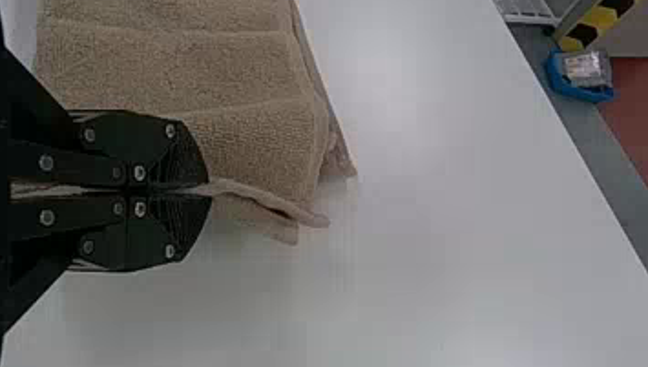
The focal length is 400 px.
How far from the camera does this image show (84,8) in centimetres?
27.5

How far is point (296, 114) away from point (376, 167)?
8.2cm

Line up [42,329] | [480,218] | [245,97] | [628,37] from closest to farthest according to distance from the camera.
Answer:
[42,329]
[245,97]
[480,218]
[628,37]

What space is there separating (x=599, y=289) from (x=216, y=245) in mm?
301

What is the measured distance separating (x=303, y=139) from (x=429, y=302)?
5.52 inches

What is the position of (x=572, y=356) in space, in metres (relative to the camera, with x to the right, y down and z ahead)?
(0.180, 0.126, 0.276)

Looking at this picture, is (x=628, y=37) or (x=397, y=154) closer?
(x=397, y=154)

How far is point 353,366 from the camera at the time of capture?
237mm

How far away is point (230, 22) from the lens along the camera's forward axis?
299 mm

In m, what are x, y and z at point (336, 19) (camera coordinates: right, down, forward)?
(0.012, -0.156, 0.377)

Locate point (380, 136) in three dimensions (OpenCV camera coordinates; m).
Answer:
(0.047, -0.039, 0.325)

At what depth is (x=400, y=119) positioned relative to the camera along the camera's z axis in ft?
1.113

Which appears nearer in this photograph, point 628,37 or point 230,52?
point 230,52

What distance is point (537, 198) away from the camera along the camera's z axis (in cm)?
33.7

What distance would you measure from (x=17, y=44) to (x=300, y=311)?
264 millimetres

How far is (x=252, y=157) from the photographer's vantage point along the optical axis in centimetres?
25.4

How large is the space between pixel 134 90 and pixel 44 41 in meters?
0.061

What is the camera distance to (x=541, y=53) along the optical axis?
191.4 cm

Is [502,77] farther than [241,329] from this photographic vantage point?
Yes

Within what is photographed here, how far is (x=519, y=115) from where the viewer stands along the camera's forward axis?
38.0cm

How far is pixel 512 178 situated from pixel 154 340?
0.300 m

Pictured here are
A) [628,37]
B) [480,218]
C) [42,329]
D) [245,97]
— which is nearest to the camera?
[42,329]

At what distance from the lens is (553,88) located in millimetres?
1816
